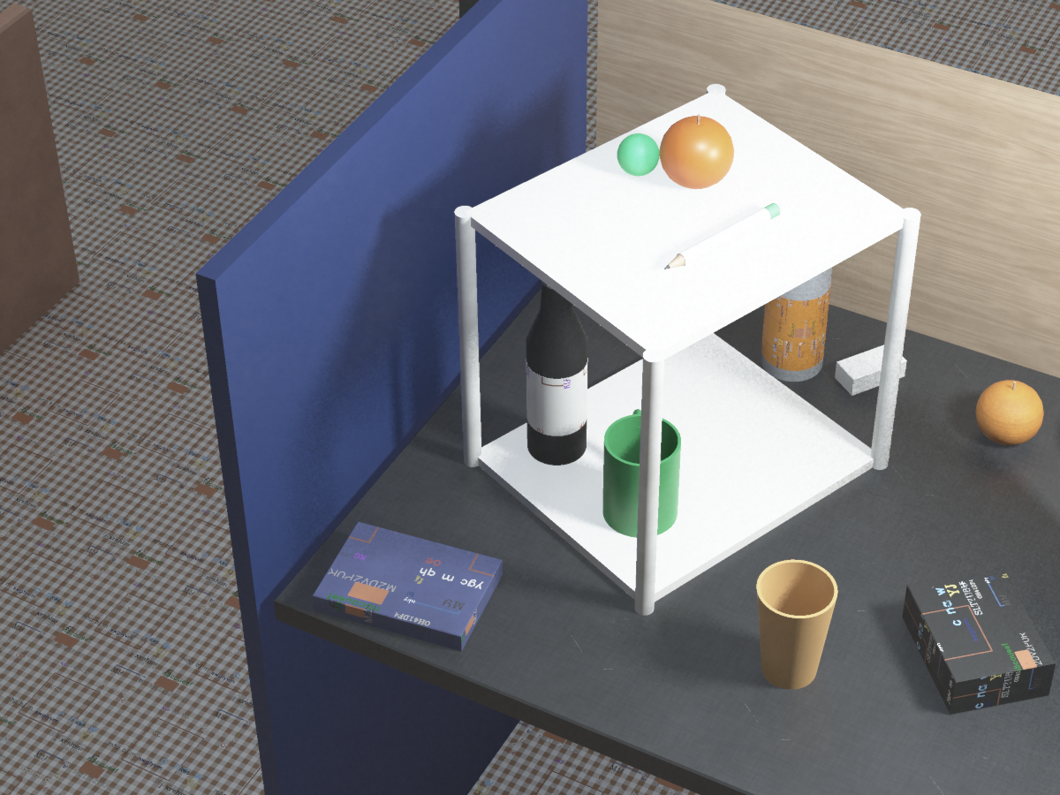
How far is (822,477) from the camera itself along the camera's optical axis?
2286 millimetres

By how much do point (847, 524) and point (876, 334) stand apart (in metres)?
0.295

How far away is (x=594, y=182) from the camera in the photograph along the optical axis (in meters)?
2.149

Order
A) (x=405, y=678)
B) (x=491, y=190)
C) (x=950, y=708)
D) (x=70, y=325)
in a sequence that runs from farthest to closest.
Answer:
(x=70, y=325), (x=405, y=678), (x=491, y=190), (x=950, y=708)

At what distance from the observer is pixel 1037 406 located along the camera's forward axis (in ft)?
7.558

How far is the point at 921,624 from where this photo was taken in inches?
82.93

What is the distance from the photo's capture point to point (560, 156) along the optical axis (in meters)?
2.503

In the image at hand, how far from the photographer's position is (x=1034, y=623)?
84.78 inches

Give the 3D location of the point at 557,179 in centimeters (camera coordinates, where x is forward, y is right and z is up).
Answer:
(215.3, 2.6, 20.4)

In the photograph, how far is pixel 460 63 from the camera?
2.209m

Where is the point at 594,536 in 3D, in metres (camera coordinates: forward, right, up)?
(2.227, 0.063, -0.135)

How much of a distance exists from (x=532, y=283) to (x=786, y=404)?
1.124 feet

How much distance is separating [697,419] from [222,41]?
2.084 meters

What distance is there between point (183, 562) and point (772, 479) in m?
1.172

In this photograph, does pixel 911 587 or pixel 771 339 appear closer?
pixel 911 587

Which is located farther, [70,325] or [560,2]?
[70,325]

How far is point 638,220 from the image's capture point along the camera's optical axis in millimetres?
2105

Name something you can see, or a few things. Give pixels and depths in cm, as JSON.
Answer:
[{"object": "box", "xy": [863, 370], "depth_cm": 238.9}, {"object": "cup", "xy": [793, 620], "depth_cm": 201.9}]
